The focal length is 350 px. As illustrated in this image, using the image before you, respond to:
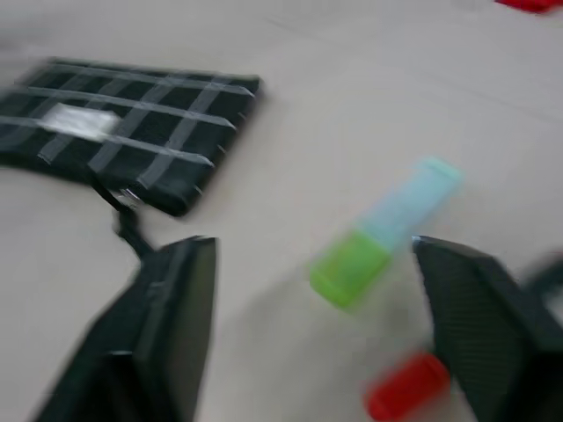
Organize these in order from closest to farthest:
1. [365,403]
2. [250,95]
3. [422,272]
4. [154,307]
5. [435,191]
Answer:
[154,307], [422,272], [365,403], [435,191], [250,95]

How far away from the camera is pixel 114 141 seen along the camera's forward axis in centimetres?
23.5

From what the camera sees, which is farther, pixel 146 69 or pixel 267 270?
pixel 146 69

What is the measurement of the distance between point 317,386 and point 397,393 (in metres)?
0.03

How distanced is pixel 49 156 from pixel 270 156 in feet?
0.50

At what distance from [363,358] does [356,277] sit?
36mm

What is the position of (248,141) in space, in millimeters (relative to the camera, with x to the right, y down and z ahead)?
(-20, -48, 240)

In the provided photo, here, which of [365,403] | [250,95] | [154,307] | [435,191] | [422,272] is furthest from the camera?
[250,95]

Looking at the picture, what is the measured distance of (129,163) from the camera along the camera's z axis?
21.9 cm

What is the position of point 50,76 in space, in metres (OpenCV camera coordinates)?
(-0.204, -0.121, 0.308)

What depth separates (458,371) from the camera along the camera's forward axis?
76 millimetres

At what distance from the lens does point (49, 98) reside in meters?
0.28

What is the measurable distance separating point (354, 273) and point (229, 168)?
0.355 feet

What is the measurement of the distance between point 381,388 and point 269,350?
0.155 feet

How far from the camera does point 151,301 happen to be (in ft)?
0.20

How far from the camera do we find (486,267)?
0.236 ft

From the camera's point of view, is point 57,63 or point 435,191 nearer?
point 435,191

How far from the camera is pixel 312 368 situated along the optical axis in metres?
0.14

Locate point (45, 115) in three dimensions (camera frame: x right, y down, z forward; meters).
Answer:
(-0.181, -0.074, 0.267)

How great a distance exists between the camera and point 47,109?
0.27 metres

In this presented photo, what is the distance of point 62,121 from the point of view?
258 millimetres

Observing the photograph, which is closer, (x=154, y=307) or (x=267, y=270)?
(x=154, y=307)
